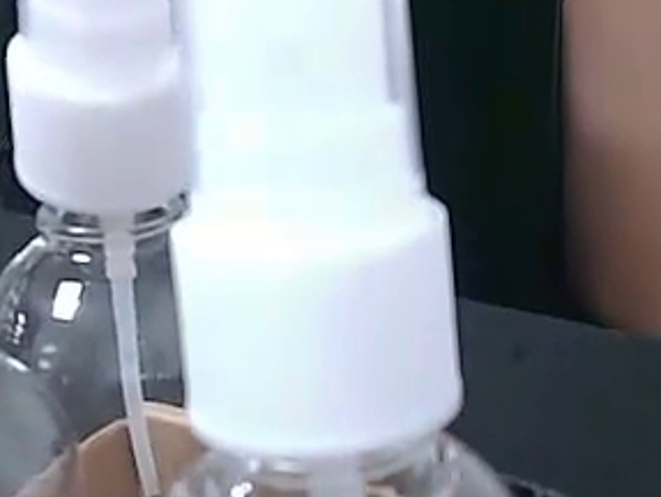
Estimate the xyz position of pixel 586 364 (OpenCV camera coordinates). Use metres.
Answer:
(0.073, 0.033, 0.293)

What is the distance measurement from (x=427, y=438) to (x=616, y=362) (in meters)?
0.206

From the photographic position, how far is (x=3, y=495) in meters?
0.116

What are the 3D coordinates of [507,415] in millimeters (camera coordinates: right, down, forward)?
(47, 44, 271)

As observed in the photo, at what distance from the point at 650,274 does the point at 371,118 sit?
67.4 centimetres

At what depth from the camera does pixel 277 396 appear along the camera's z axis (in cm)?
9.4

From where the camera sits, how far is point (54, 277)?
5.62 inches

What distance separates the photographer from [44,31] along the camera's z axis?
0.408 ft

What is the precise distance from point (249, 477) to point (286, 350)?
1.5cm

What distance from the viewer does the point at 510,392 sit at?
28.0 centimetres

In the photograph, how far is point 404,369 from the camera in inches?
3.76

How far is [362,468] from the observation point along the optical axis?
97 mm

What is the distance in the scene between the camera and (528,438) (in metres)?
0.262

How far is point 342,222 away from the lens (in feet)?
0.298

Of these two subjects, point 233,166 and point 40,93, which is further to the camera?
point 40,93

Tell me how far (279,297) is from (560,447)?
18.4 cm

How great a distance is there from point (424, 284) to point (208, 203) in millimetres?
21

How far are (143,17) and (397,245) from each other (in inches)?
1.92

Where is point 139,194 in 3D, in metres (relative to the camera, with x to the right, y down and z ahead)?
(-0.024, -0.007, 0.132)

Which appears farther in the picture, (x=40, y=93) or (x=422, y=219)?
(x=40, y=93)
